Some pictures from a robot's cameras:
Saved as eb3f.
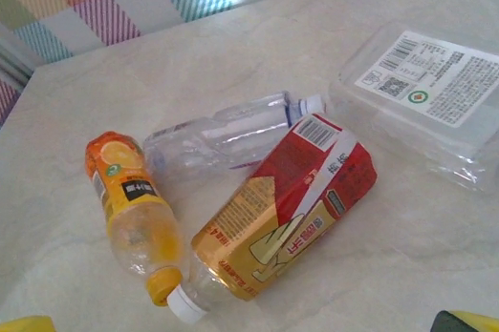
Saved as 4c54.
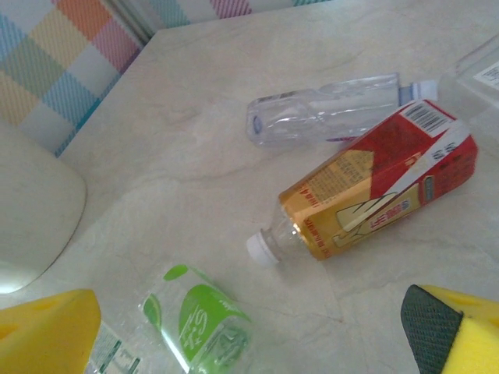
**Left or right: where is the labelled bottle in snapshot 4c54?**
Right

